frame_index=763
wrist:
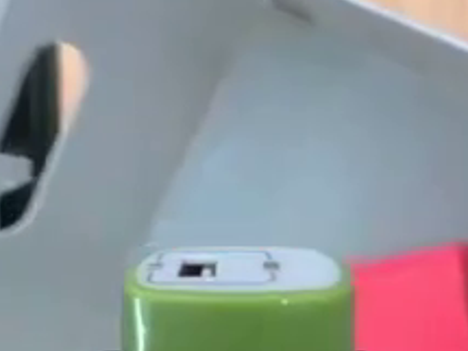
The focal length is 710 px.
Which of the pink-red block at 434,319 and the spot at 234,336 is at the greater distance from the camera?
The pink-red block at 434,319.
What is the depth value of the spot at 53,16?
7.1 inches.
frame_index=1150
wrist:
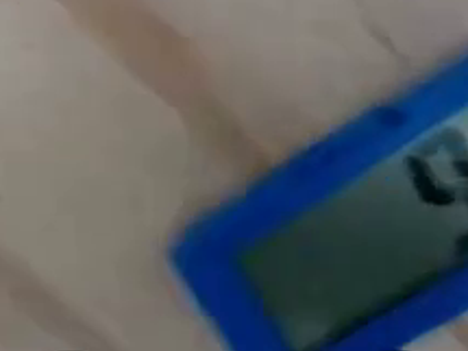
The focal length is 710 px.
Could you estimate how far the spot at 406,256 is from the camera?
4.6 inches.
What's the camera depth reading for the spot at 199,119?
4.7 inches.
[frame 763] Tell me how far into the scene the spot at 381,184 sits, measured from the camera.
7.5 inches.
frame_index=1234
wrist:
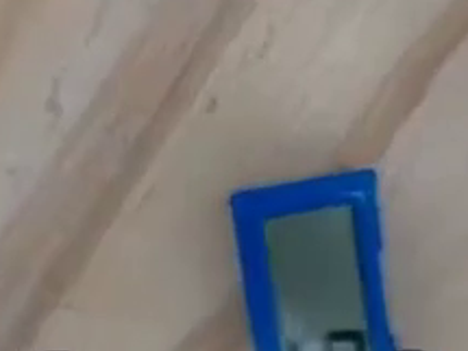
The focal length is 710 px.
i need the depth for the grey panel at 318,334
6.8 inches.
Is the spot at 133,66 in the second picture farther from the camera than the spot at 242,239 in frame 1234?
Nope.
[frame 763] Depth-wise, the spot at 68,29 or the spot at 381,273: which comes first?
The spot at 381,273.
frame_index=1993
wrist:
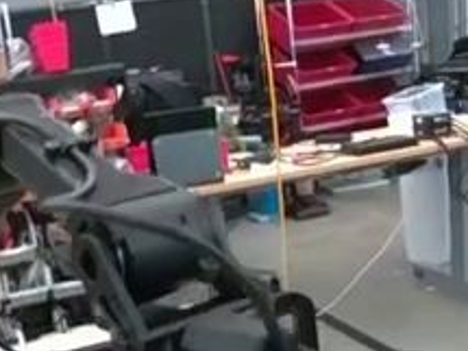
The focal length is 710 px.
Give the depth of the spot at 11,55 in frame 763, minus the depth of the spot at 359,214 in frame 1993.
-192.0 inches.
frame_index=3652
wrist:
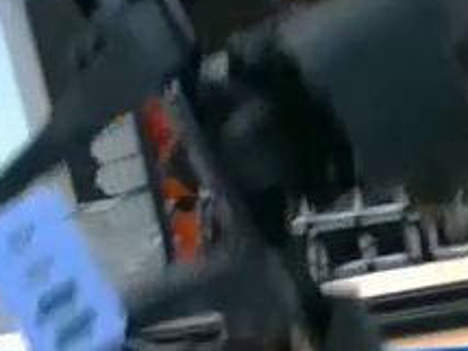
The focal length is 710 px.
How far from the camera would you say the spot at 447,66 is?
7.5 inches.
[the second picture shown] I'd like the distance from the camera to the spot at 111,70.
4.6 inches.
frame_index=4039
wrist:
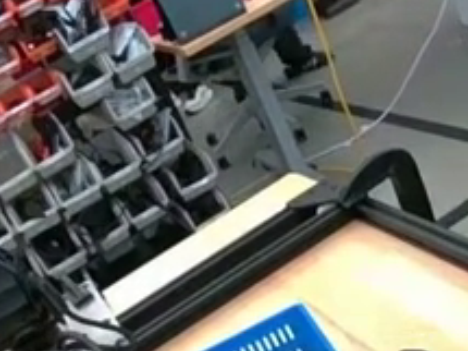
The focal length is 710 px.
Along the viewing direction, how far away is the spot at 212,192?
100.1 inches.
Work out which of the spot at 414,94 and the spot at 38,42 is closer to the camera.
The spot at 38,42.
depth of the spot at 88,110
91.5 inches.
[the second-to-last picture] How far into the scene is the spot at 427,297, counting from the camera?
30.0 inches.
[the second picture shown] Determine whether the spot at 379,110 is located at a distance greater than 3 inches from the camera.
Yep.
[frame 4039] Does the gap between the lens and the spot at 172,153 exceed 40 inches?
Yep.
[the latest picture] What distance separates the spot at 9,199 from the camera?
87.4 inches.
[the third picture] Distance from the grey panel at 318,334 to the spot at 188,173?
2.0 inches.
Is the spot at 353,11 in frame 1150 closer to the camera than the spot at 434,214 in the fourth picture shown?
Yep.
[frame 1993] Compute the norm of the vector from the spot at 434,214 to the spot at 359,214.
62.2 inches.
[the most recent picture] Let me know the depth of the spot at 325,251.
29.9 inches.
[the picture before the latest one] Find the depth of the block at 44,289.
7.3 inches.
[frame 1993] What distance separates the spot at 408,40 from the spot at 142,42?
79.7 inches.
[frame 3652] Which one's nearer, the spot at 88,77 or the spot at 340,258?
The spot at 88,77.
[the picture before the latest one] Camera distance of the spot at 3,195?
8.1 inches.
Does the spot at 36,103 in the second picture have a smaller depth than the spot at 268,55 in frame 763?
Yep.
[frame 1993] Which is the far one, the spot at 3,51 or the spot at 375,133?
The spot at 375,133.
